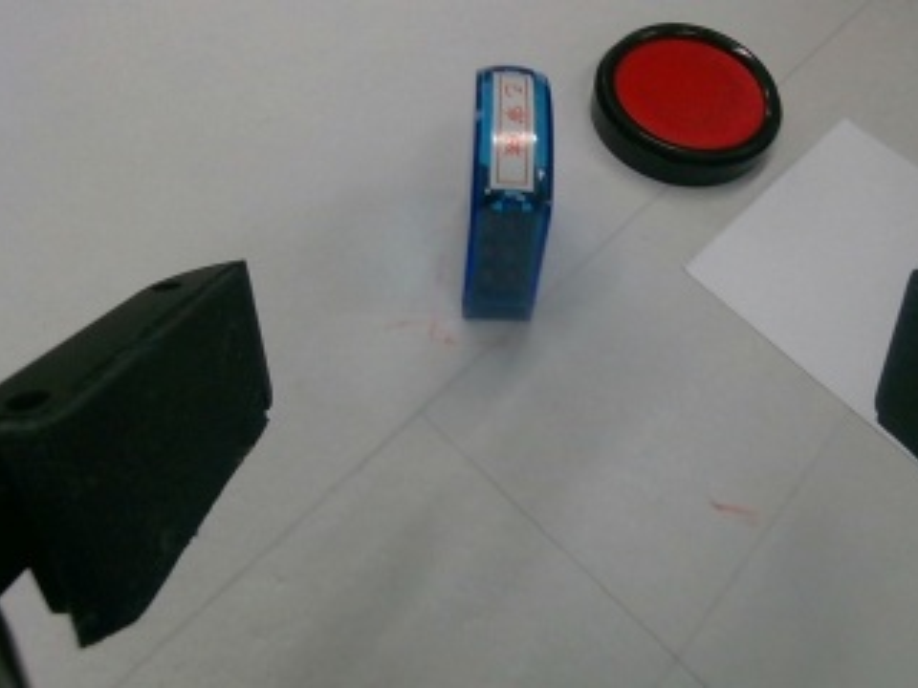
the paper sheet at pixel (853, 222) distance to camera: 22 centimeters
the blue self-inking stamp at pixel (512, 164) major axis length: 7 centimeters
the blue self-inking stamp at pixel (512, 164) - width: 2 centimeters
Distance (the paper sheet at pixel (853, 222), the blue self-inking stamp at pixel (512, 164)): 14 centimeters
